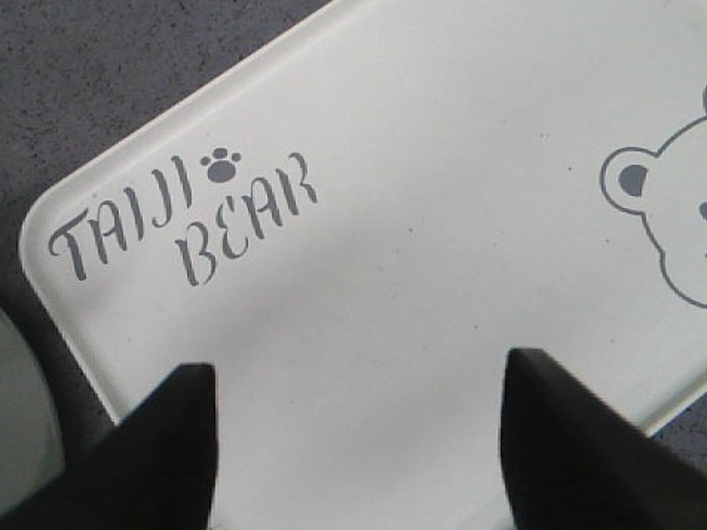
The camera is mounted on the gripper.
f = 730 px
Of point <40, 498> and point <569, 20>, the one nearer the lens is point <40, 498>.
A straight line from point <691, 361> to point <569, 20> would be 19 centimeters long.
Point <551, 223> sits 36 centimeters from the camera.
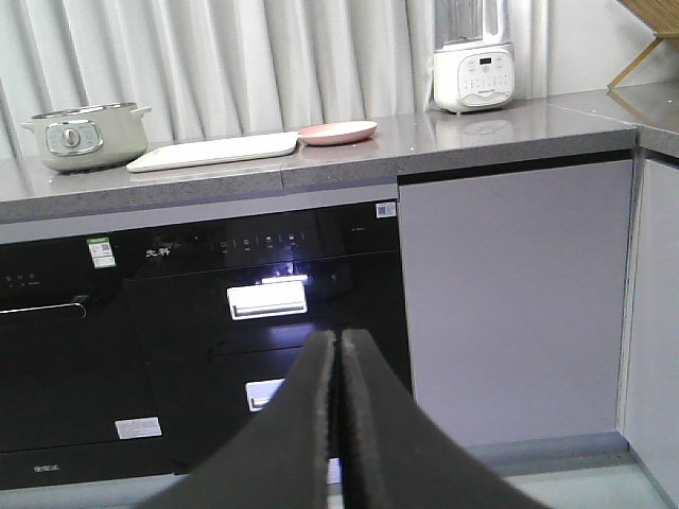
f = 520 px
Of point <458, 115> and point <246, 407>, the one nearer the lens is point <246, 407>.
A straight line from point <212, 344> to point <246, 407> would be 19 centimeters long.
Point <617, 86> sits 156 centimeters from the camera.
